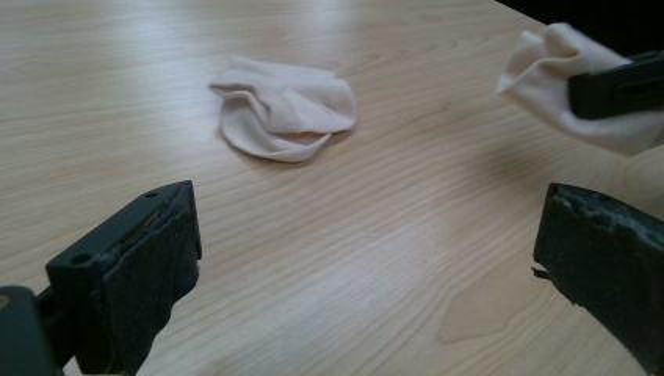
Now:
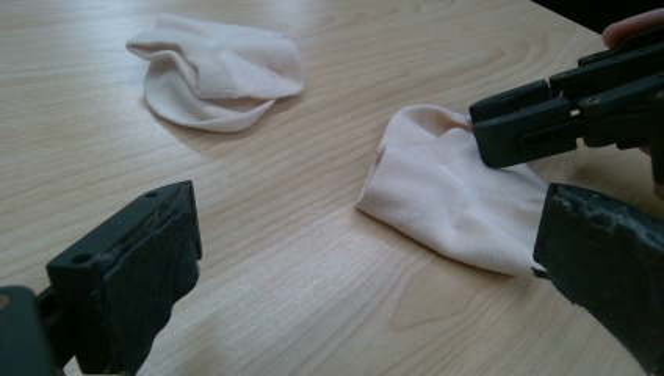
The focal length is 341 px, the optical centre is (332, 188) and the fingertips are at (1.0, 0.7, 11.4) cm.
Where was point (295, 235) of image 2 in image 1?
[353, 255]
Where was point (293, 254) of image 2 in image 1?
[352, 271]
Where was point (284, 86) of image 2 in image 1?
[338, 122]
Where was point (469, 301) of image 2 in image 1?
[507, 322]
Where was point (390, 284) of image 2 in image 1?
[436, 302]
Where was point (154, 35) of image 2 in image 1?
[230, 77]
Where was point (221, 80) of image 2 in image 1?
[288, 117]
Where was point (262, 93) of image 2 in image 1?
[320, 128]
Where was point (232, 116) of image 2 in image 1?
[297, 149]
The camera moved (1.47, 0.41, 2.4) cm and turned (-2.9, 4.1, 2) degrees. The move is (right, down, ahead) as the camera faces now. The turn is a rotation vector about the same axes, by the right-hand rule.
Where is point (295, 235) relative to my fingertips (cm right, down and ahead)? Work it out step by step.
Match in image 1: (353, 255)
Lens distortion: small
Without the rotation = (353, 255) rotated by (2.9, -4.1, -2) degrees = (330, 237)
Disparity in x = 330 − 295 = 35 px
Pixels from centre = 330 − 332 = -2 px
Depth = (focal length × move right − pixels from centre × move ahead) ÷ disparity = (341 × 1.47 − (-2) × 2.4) ÷ 35 = (501.27 − (-4.8)) ÷ 35 = 506.07 ÷ 35 = 14.5 cm
Right of the camera = (x − centre x) × depth ÷ focal length = (295 − 332) × 14.5 ÷ 341 = -1.6 cm
Down from the camera = (y − centre y) × depth ÷ focal length = (235 − 188) × 14.5 ÷ 341 = 2.0 cm
Offset = (right, down, depth) − fingertips = (-1.6, 2.0, 14.5) − (1.0, 0.7, 11.4) = (-2.6, 1.3, 3.1) cm
Would closing now pinch that exact spot? no
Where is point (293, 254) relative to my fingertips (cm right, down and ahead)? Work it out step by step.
Match in image 1: (352, 271)
Lens distortion: small
Without the rotation = (352, 271) rotated by (2.9, -4.1, -2) degrees = (330, 252)
Disparity in x = 330 − 293 = 37 px
Pixels from centre = 330 − 332 = -2 px
Depth = (focal length × move right − pixels from centre × move ahead) ÷ disparity = (341 × 1.47 − (-2) × 2.4) ÷ 37 = (501.27 − (-4.8)) ÷ 37 = 506.07 ÷ 37 = 13.7 cm
Right of the camera = (x − centre x) × depth ÷ focal length = (293 − 332) × 13.7 ÷ 341 = -1.6 cm
Down from the camera = (y − centre y) × depth ÷ focal length = (254 − 188) × 13.7 ÷ 341 = 2.7 cm
Offset = (right, down, depth) − fingertips = (-1.6, 2.7, 13.7) − (1.0, 0.7, 11.4) = (-2.6, 2.0, 2.3) cm
Would closing now pinch that exact spot? no
